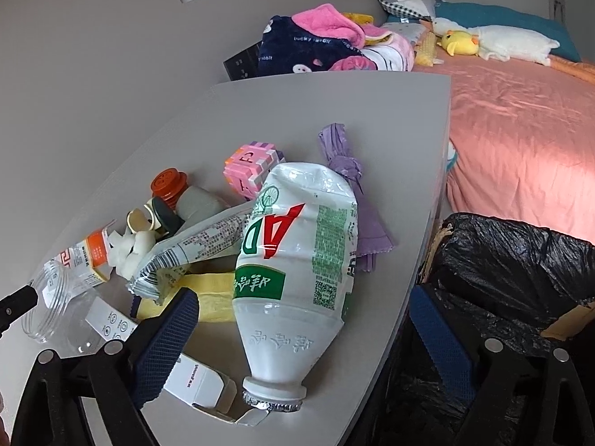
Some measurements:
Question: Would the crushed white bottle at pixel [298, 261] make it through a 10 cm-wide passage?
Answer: Yep

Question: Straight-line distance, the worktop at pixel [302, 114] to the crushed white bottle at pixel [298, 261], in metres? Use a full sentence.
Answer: A straight line from the worktop at pixel [302, 114] to the crushed white bottle at pixel [298, 261] would be 0.248 m long.

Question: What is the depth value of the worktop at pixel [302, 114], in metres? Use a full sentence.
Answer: The worktop at pixel [302, 114] has a depth from the camera of 0.333 m.

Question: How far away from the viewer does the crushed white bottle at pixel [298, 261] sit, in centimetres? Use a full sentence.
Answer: From where the picture was taken, the crushed white bottle at pixel [298, 261] is about 13.6 cm away.

